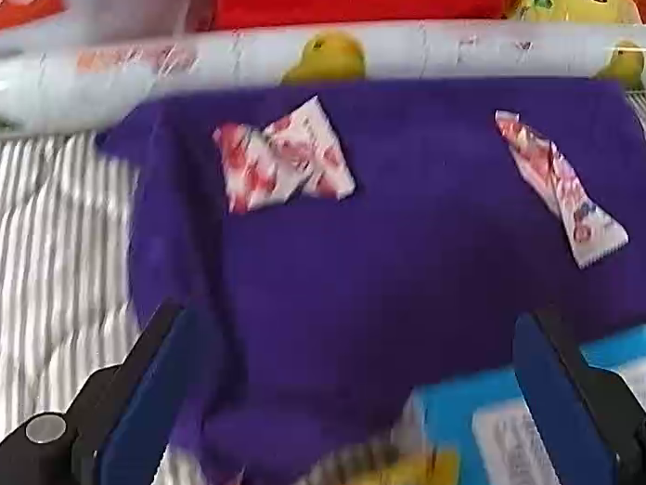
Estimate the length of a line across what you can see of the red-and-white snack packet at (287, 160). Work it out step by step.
Actual span ≈ 7.4 cm
Edge pixels: (224, 179), (341, 144)
Span in the image = √((341 - 224)² + (179 - 144)²) = 122 px
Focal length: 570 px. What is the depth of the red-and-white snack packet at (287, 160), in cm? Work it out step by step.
Distance = focal length × actual span / span in the image = 570 × 7.4 / 122 = 34.6 cm
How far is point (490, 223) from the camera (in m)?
0.35
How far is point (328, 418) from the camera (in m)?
0.23
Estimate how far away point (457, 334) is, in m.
0.30
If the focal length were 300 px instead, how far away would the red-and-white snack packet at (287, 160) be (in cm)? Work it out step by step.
Distance = focal length × actual span / span in the image = 300 × 7.4 / 122 = 18.2 cm
